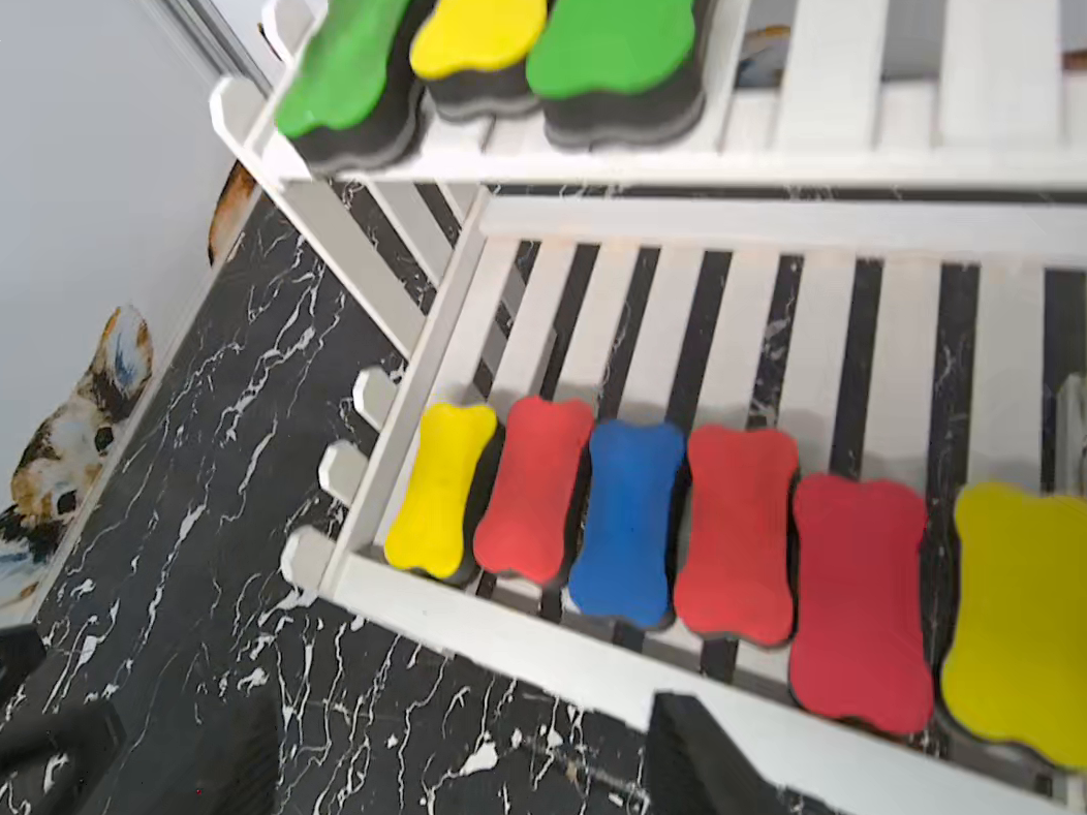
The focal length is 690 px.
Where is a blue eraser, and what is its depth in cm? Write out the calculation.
Location: (620, 586)
Edges: (585, 519), (672, 528)
Size in the image = √((672 - 585)² + (528 - 519)²) = 87 px
Real size ≈ 3.1 cm
Distance from the camera = focal length × real size / size in the image = 690 × 3.1 / 87 = 24.6 cm
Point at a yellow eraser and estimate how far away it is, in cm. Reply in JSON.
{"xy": [1026, 689], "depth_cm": 19.2}
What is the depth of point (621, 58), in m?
0.159
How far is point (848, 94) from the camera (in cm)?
15.7
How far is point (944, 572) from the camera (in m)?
0.226
